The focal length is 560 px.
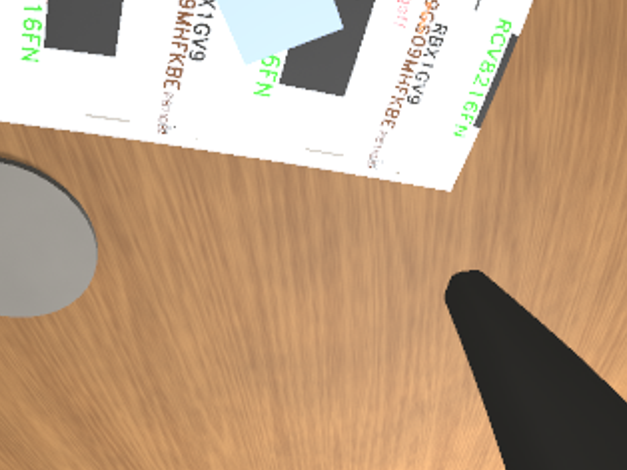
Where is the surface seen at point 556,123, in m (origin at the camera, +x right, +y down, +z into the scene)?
(0.118, -0.051, 0.250)

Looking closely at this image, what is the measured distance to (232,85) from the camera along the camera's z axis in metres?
0.184

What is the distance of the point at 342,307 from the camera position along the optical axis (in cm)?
29.8

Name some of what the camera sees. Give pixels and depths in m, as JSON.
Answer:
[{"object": "coaster", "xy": [2, 235], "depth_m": 0.224}]

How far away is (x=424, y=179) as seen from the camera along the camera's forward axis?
0.742ft

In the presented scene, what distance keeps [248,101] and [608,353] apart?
35.8cm

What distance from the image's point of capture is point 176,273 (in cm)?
26.2

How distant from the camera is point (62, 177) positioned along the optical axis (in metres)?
0.217

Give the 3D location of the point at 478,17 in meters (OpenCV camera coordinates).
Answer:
(0.062, -0.075, 0.186)

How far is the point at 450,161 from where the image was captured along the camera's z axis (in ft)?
0.732

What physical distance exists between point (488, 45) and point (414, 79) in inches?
1.25

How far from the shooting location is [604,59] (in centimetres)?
23.3

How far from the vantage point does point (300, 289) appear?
11.17 inches
